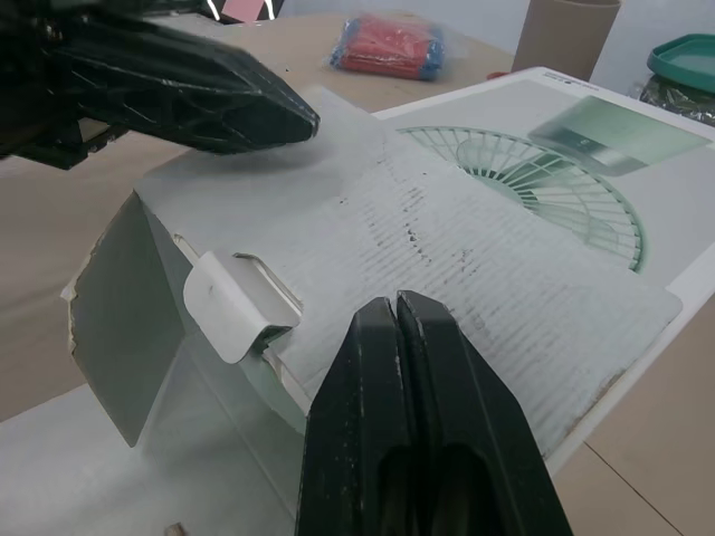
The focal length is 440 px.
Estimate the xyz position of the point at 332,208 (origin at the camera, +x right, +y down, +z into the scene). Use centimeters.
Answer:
(-0.7, -2.0, 12.8)

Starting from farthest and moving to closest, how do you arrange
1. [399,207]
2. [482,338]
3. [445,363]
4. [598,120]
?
[598,120] → [399,207] → [482,338] → [445,363]

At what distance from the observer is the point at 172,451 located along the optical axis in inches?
6.45

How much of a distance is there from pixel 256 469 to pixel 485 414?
124mm

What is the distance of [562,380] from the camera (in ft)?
0.298

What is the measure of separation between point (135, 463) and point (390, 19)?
49.1 centimetres

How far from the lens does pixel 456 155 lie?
17.2 centimetres

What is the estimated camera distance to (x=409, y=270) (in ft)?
0.370

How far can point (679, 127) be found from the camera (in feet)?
0.639

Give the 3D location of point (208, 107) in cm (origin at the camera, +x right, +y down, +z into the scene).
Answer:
(-3.9, -4.5, 11.5)

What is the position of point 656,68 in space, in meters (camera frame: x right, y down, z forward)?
(0.236, -0.163, 0.332)

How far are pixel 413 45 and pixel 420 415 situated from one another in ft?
1.522

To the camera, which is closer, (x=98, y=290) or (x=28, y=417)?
(x=98, y=290)

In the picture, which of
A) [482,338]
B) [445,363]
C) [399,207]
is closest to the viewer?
[445,363]

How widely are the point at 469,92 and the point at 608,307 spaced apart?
0.490ft

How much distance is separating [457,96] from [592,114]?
0.064 m

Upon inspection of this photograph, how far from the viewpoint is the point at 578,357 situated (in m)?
0.094

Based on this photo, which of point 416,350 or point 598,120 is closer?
point 416,350

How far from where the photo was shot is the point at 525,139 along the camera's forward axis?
0.184m

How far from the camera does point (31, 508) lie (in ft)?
0.486

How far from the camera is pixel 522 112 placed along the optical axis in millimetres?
202

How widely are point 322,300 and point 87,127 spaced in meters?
0.087

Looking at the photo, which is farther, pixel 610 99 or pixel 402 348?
pixel 610 99
